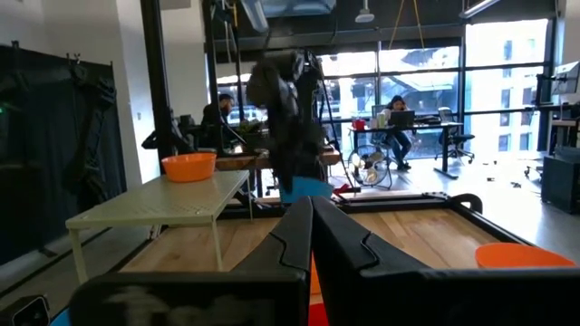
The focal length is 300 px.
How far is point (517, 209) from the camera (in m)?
3.011
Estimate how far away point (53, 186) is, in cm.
275.1
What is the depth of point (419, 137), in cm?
433.3
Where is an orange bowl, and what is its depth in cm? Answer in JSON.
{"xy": [190, 167], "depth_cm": 63.4}
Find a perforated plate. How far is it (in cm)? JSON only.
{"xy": [168, 203], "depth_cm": 47.4}
